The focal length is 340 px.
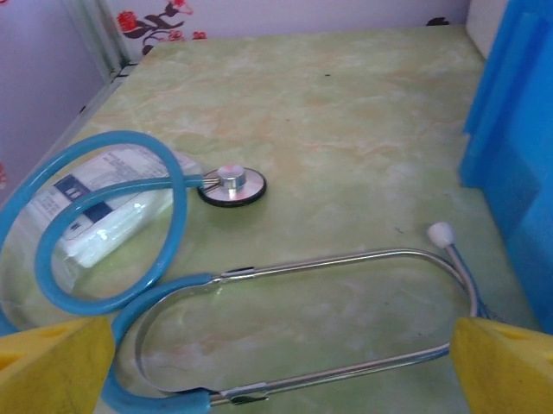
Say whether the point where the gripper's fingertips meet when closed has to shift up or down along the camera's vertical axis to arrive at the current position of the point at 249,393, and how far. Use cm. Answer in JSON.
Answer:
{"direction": "down", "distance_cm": 4.8}

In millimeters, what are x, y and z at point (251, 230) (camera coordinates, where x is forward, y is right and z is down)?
(207, -15, 15)

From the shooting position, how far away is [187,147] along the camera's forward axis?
27.2 cm

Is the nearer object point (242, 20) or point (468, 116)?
point (468, 116)

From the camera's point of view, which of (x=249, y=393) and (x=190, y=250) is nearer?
(x=249, y=393)

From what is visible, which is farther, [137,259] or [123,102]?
[123,102]

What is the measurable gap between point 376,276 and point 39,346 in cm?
14.7

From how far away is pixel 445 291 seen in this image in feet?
0.549

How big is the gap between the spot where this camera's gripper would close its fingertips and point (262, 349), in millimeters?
74

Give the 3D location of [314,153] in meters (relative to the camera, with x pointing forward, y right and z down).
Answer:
(0.249, 0.028, -0.039)

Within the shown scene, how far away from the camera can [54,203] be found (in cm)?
20.8

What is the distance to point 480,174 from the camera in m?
0.198

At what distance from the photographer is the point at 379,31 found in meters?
0.382

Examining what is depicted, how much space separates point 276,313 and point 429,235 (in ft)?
0.292

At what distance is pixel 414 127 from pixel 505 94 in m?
0.102

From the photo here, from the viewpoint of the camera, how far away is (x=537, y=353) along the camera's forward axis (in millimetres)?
69

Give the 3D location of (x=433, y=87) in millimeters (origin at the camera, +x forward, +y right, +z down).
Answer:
(292, 136, -104)

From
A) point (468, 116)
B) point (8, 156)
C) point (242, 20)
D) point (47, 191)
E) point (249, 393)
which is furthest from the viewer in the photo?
point (242, 20)

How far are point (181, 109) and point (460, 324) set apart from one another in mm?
290

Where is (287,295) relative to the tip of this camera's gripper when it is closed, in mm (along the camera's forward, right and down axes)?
(80, 4, 16)

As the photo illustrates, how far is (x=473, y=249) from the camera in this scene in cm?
18.2

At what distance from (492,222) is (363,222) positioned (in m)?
0.072

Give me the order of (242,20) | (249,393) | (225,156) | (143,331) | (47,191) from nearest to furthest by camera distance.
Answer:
1. (249,393)
2. (143,331)
3. (47,191)
4. (225,156)
5. (242,20)

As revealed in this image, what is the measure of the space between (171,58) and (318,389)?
0.384 meters

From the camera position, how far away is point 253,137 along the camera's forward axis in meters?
0.271

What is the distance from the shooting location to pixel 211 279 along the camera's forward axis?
0.591 ft

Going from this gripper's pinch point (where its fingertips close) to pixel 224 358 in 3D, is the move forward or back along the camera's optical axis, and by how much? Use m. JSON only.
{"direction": "forward", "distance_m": 0.062}
